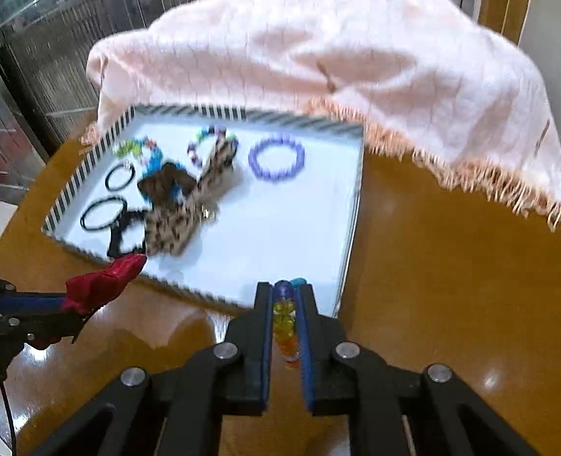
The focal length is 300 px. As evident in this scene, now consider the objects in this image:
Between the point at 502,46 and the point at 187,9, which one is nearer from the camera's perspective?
the point at 502,46

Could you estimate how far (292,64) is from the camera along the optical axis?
0.374 meters

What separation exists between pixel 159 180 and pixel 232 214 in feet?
0.287

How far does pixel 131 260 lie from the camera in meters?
0.169

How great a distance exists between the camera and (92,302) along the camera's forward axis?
151 millimetres

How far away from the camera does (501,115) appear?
0.858ft

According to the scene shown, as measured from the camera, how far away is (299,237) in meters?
0.281

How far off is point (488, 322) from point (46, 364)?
0.438m

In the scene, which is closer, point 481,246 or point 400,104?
point 481,246

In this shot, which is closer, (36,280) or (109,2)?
(36,280)

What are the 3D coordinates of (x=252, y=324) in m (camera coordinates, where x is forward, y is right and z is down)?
(0.093, -0.009, 0.031)

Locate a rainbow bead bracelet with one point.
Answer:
(284,320)

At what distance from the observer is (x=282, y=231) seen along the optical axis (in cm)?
28.5

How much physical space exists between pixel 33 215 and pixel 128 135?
7.62 inches

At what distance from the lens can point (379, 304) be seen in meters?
0.241

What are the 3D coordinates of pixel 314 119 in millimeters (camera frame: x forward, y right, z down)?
(326, 40, -124)

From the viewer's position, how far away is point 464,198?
294 mm

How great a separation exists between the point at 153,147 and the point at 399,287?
33.2 centimetres

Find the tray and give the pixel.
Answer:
[346,252]
